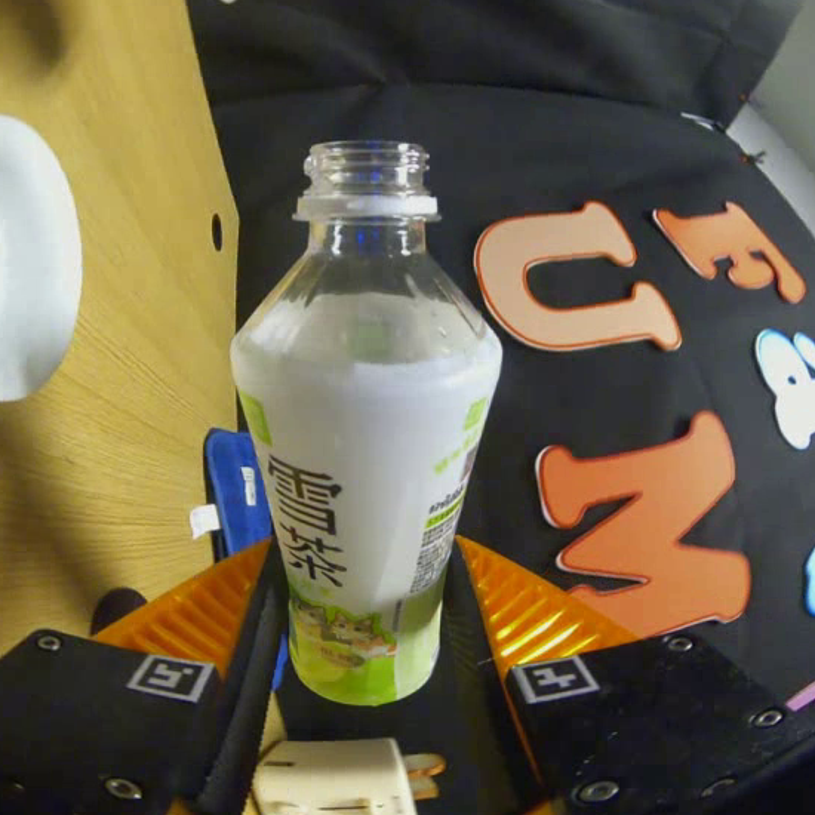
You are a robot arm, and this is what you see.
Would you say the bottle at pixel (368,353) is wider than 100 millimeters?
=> nope
